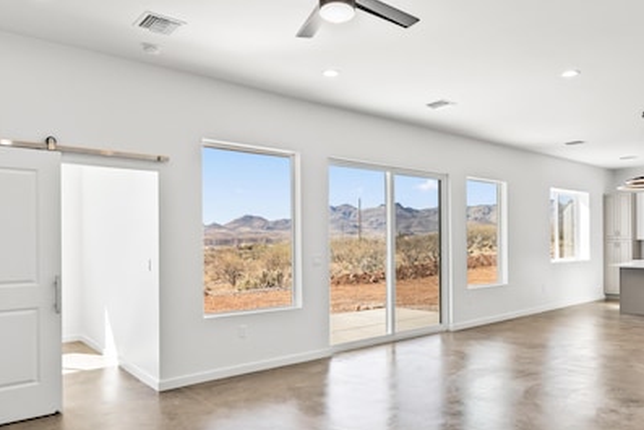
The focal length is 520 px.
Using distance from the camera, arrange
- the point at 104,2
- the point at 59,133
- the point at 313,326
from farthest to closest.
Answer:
1. the point at 313,326
2. the point at 59,133
3. the point at 104,2

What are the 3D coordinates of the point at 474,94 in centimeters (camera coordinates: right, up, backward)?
(165, 128, -550)

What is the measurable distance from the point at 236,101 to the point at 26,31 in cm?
179

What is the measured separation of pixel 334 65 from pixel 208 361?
2.96 meters

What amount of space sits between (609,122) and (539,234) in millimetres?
2709

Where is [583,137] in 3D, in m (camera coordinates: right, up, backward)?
(3.95, 1.17, -7.58)

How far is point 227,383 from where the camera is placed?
15.7 ft

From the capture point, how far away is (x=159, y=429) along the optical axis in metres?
3.71

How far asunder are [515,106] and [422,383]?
11.1 ft

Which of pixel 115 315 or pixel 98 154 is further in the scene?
pixel 115 315

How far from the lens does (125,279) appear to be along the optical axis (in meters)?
5.37

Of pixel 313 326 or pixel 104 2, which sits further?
pixel 313 326

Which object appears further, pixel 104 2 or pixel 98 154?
pixel 98 154

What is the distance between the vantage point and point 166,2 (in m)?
3.55

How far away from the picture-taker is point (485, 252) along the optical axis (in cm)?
796

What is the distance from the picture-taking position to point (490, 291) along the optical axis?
7841mm

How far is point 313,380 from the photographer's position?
4.82 meters

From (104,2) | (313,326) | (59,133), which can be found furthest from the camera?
(313,326)

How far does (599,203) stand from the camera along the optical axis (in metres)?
10.5

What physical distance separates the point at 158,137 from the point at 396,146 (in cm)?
310

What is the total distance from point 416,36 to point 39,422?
4.05 meters

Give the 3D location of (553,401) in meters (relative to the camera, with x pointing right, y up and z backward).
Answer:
(1.87, -1.50, -3.96)

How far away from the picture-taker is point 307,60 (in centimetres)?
456
